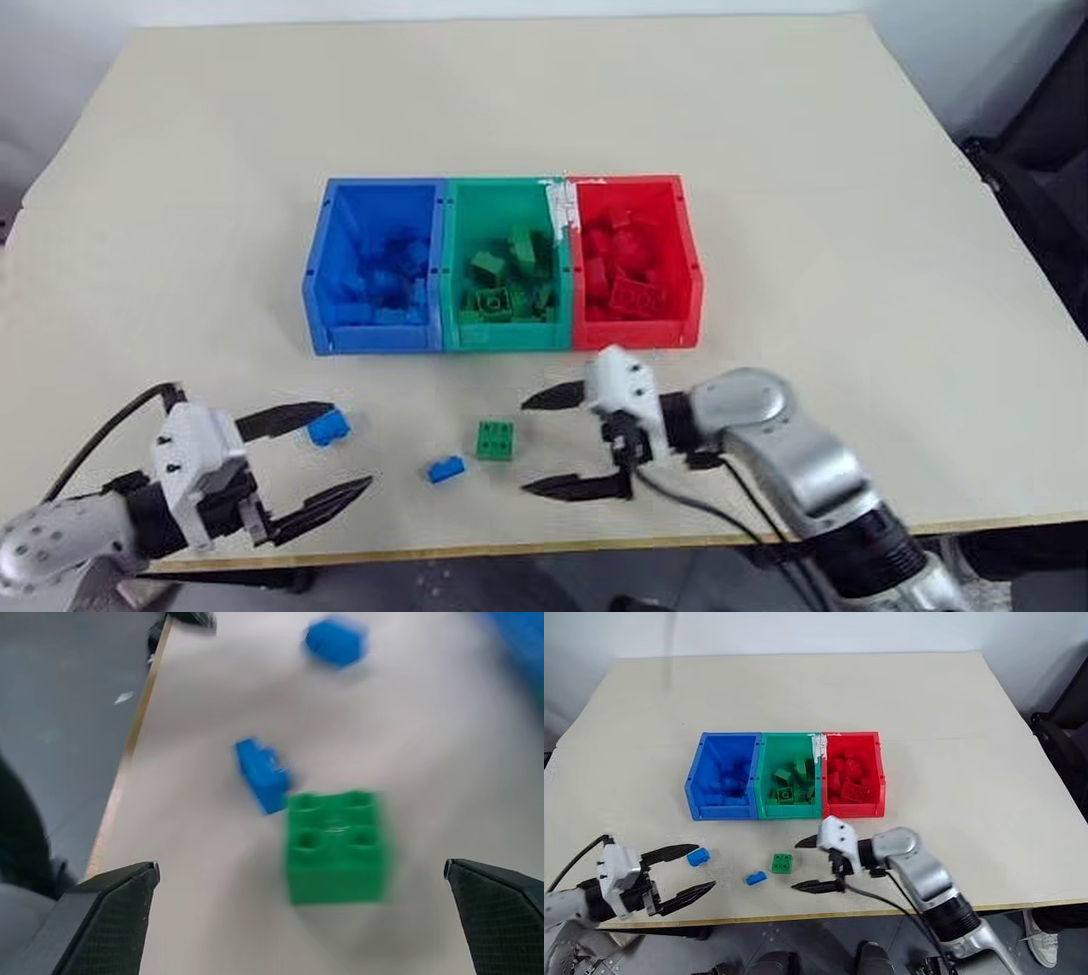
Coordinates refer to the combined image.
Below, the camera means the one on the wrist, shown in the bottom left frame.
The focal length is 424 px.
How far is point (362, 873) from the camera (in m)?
0.13
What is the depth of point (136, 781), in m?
0.20
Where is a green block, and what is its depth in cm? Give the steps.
Pixel: (337, 845)
Opposite edges: (335, 795), (337, 903)
Apparent span = √((337 - 335)² + (903 - 795)²) = 108 px
True span ≈ 3.7 cm
Distance from the camera = focal length × true span / apparent span = 424 × 3.7 / 108 = 14.5 cm
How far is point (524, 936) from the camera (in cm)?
7.2
